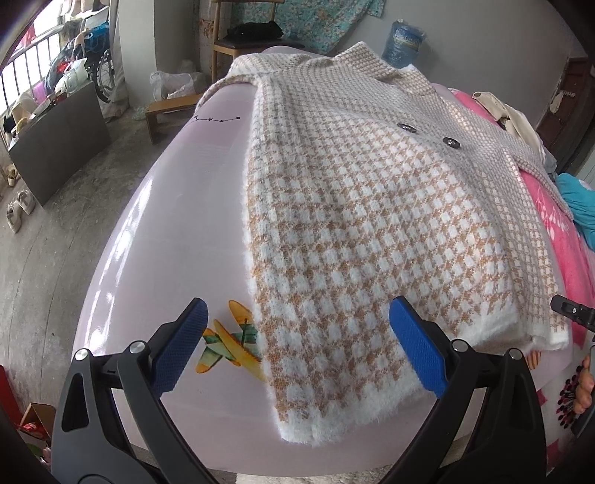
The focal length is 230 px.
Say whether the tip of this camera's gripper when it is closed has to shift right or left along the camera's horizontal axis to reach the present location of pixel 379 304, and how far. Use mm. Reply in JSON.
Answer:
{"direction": "right", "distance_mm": 46}

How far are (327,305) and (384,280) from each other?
40 mm

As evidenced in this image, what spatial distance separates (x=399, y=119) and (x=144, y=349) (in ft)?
1.127

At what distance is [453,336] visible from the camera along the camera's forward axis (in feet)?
0.374

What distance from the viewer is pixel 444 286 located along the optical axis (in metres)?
0.130

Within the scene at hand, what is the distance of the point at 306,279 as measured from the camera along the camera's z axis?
11.8 cm

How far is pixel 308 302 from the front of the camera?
11.2 centimetres

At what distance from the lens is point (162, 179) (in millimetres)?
160

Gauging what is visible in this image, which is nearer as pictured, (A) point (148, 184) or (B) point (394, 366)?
(B) point (394, 366)

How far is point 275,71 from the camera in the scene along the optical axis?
280mm

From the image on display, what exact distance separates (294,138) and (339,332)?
0.502 feet

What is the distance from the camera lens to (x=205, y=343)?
10.9 cm

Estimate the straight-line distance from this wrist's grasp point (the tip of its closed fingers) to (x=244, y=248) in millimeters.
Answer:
46

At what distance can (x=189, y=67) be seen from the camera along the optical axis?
1.088 m

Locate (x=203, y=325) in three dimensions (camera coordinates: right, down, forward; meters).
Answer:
(-0.046, 0.043, 0.099)

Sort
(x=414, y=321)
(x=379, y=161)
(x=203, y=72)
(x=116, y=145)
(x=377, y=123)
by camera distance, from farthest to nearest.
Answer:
(x=203, y=72) > (x=116, y=145) > (x=377, y=123) > (x=379, y=161) > (x=414, y=321)

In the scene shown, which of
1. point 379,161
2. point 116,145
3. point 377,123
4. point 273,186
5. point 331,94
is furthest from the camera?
point 116,145

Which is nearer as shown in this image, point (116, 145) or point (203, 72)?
point (116, 145)

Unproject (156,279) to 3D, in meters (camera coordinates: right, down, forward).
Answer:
(-0.090, 0.026, 0.122)

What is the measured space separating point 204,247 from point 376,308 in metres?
0.111

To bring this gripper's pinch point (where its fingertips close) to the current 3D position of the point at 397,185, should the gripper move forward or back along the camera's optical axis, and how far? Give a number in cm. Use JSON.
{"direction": "forward", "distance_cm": 3.1}

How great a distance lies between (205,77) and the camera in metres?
1.159

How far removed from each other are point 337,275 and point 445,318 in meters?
0.081

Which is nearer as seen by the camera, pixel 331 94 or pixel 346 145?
pixel 346 145

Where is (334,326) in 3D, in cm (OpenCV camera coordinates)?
(1.8, 4.5, 11.0)

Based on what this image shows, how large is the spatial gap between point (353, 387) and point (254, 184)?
135 mm

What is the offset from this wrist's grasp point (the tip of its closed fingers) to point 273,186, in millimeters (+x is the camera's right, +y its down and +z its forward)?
(-16, -68, 15)
